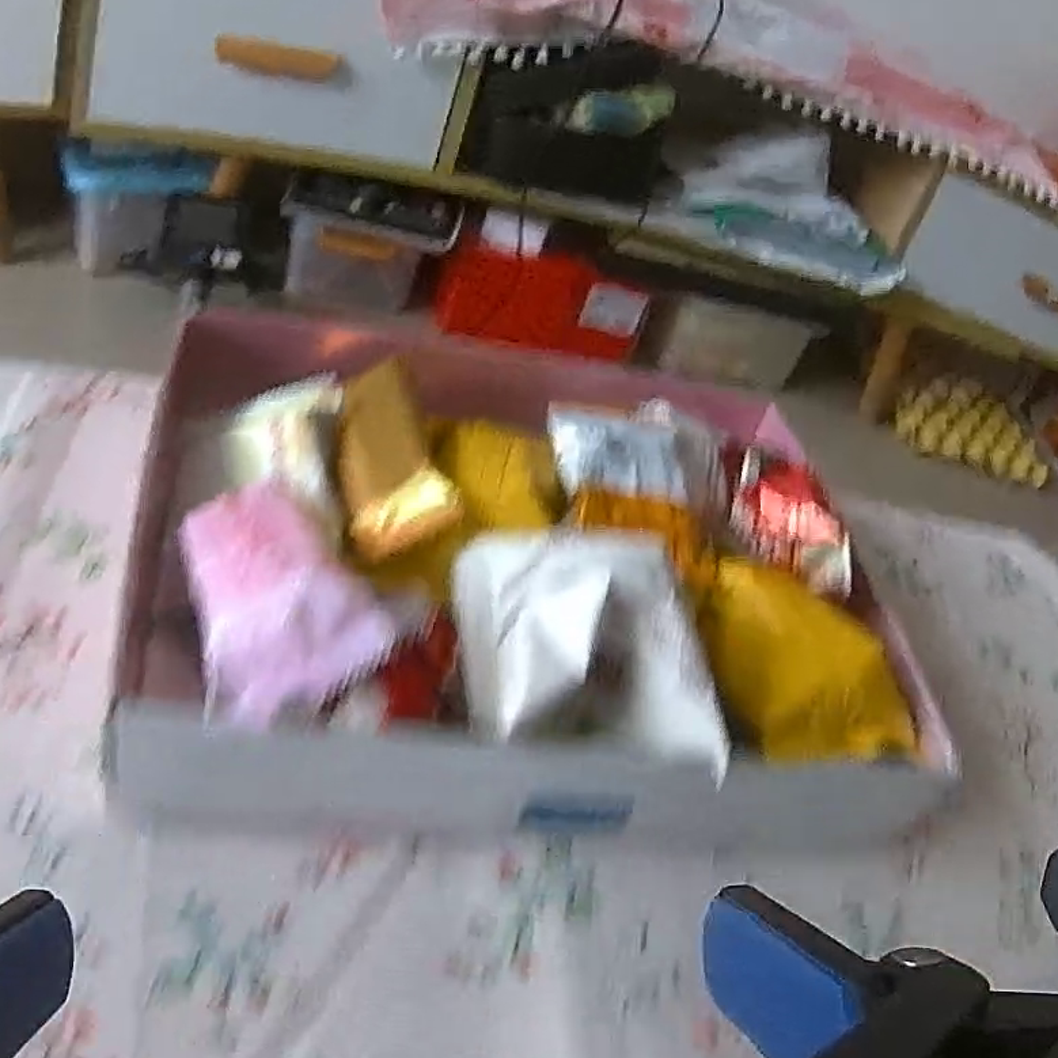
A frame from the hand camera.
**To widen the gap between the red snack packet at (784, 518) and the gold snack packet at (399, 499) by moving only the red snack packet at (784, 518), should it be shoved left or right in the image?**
right

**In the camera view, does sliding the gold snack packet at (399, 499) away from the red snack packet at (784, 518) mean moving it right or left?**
left

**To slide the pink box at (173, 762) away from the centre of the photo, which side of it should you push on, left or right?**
right

